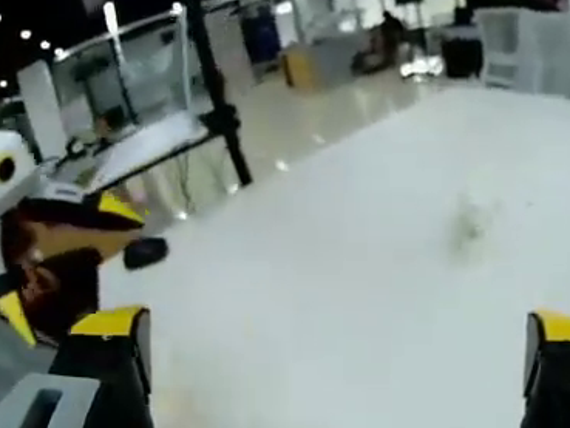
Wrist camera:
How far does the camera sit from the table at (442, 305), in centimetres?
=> About 31.3 centimetres.
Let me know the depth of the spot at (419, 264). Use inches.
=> About 14.8 inches.
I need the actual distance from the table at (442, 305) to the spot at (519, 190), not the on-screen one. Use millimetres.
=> About 261 millimetres.
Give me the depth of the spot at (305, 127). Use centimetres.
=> About 372.1 centimetres.
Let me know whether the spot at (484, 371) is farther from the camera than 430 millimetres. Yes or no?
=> No.
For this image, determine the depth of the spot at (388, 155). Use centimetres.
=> About 65.7 centimetres.
